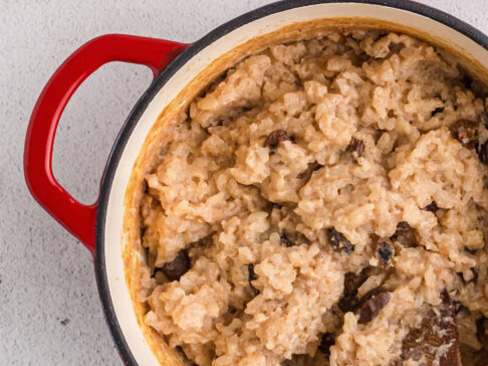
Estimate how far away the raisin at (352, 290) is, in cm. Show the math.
Opposite edges: (364, 267), (350, 311)
Real size ≈ 2.1 cm
Apparent size = √((364 - 350)² + (311 - 267)²) = 46 px
Focal length ≈ 1680 px
Distance from the camera = focal length × real size / apparent size = 1680 × 2.1 / 46 = 76.7 cm
